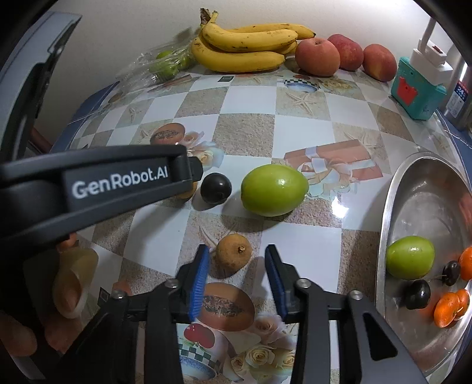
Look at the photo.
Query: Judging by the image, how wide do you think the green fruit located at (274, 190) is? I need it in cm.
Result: 5.1 centimetres
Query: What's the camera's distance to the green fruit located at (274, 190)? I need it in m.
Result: 0.119 metres
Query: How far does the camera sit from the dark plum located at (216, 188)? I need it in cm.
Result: 14.6 centimetres
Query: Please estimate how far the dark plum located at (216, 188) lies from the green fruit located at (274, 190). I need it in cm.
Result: 4.9 centimetres
